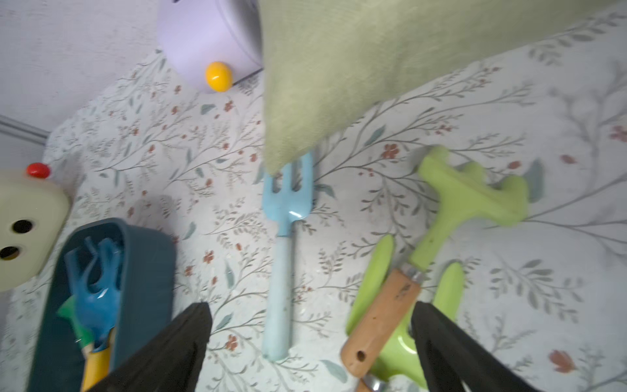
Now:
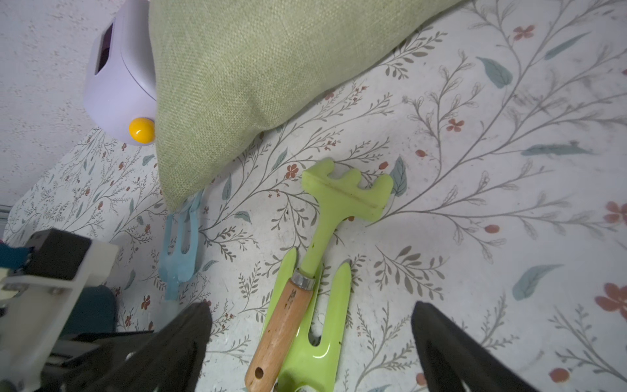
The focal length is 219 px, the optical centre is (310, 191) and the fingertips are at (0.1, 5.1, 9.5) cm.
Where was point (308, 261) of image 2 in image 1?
[422, 254]
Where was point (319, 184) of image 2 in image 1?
[446, 175]
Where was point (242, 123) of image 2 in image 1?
[378, 91]
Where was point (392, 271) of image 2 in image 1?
[513, 282]
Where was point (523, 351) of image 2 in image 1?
out of view
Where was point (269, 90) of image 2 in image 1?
[423, 57]
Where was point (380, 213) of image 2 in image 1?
[520, 220]
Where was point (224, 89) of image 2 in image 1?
[379, 47]
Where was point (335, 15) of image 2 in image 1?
out of view
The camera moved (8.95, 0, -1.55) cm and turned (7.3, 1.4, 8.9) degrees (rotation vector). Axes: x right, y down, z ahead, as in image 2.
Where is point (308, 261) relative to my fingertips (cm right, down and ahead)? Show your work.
Match in image 1: (422, 254)
Lens distortion: small
With the camera's turn undone = (422, 254) rotated by (-7.3, -1.4, -8.9) degrees = (431, 266)
Parallax in x = 431 - 308 = 123 px
Pixels from centre = 431 - 310 = 121 px
Depth = (focal length * move right - pixels from centre * move ahead) / parallax = (219 * 8.95 - 121 * (-1.55)) / 123 = (1960.05 - (-187.55)) / 123 = 2147.6 / 123 = 17.5 cm
Right of the camera: about -0.2 cm
Down from the camera: about 5.1 cm
Offset = (right, down, depth) - fingertips = (-0.2, 5.1, 17.5) - (0.1, 5.1, 9.5) = (-0.3, 0.0, 8.0) cm
Would the fingertips close on that exact spot? no
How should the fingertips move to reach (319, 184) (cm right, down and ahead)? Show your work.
Match in image 1: (446, 175)
Lens distortion: small
With the camera's turn undone = (446, 175) rotated by (-7.3, -1.4, -8.9) degrees = (436, 183)
Parallax in x = 436 - 319 = 117 px
Pixels from centre = 436 - 310 = 126 px
Depth = (focal length * move right - pixels from centre * move ahead) / parallax = (219 * 8.95 - 126 * (-1.55)) / 117 = (1960.05 - (-195.3)) / 117 = 2155.35 / 117 = 18.4 cm
Right of the camera = (x - centre x) * depth / focal length = (319 - 310) * 18.4 / 219 = 0.8 cm
Down from the camera = (y - centre y) * depth / focal length = (184 - 191) * 18.4 / 219 = -0.6 cm
Offset = (right, down, depth) - fingertips = (0.8, -0.6, 18.4) - (0.1, 5.1, 9.5) = (0.7, -5.7, 8.9) cm
Would the fingertips close on that exact spot? no
